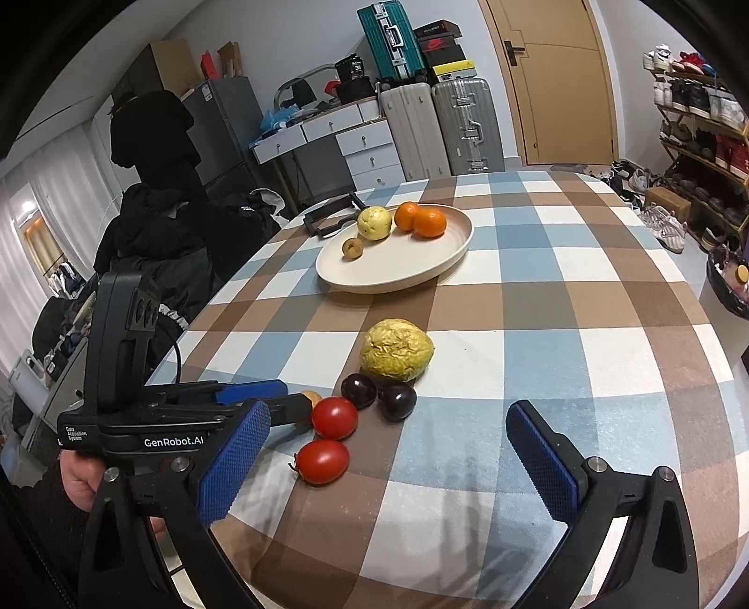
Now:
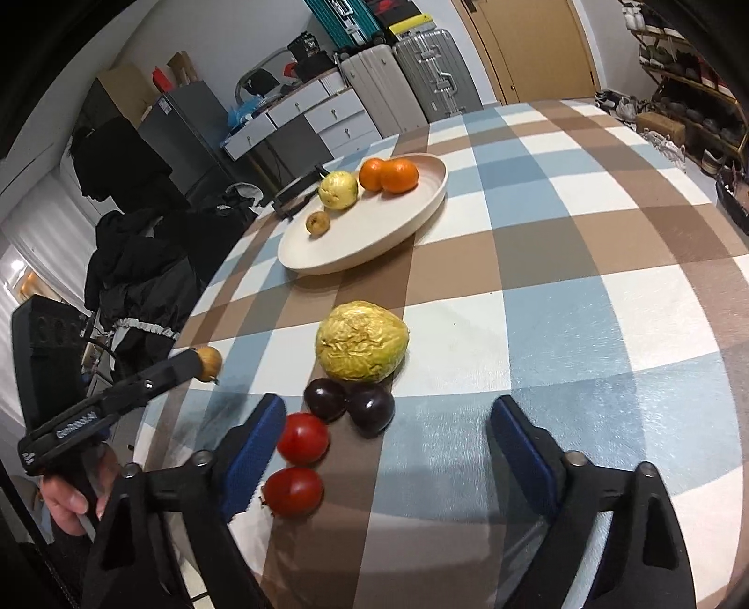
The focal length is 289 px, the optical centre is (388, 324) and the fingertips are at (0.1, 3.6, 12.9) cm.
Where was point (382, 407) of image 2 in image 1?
[407, 400]
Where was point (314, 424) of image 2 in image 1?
[349, 407]
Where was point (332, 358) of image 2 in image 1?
[377, 357]
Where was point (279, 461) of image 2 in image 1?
[312, 435]
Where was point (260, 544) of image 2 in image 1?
[280, 506]
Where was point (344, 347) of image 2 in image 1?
[389, 350]
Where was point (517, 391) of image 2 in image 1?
[507, 400]
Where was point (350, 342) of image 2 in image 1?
[394, 347]
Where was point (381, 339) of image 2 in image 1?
[417, 349]
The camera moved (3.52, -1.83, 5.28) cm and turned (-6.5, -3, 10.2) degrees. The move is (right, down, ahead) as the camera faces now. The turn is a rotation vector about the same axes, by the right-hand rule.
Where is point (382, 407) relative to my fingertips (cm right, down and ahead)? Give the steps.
Match in image 1: (407, 400)
Lens distortion: small
Corrected for the turn = (407, 400) rotated by (6.5, 3, -10.2) degrees = (432, 361)
Parallax in x = 432 − 382 = 50 px
Pixels from centre = 432 − 388 = 44 px
Depth = (focal length × move right − pixels from centre × move ahead) / parallax = (289 × 3.52 − 44 × 5.28) / 50 = (1017.28 − 232.32) / 50 = 784.96 / 50 = 15.7 cm
Right of the camera ≈ -0.4 cm
Down from the camera ≈ 4.7 cm
Offset = (right, down, depth) − fingertips = (-0.4, 4.7, 15.7) − (0.1, 3.6, 12.9) = (-0.5, 1.1, 2.8) cm
Would closing now pinch that exact spot? no
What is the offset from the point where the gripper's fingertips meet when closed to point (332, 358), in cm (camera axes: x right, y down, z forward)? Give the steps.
Match in image 1: (377, 357)
Lens distortion: small
Corrected for the turn = (377, 357) rotated by (6.5, 3, -10.2) degrees = (395, 324)
Parallax in x = 395 − 332 = 63 px
Pixels from centre = 395 − 388 = 7 px
Depth = (focal length × move right − pixels from centre × move ahead) / parallax = (289 × 3.52 − 7 × 5.28) / 63 = (1017.28 − 36.96) / 63 = 980.32 / 63 = 15.6 cm
Right of the camera = (x − centre x) × depth / focal length = (332 − 388) × 15.6 / 289 = -3.0 cm
Down from the camera = (y − centre y) × depth / focal length = (358 − 324) × 15.6 / 289 = 1.8 cm
Offset = (right, down, depth) − fingertips = (-3.0, 1.8, 15.6) − (0.1, 3.6, 12.9) = (-3.1, -1.8, 2.7) cm
Would closing now pinch that exact spot? no
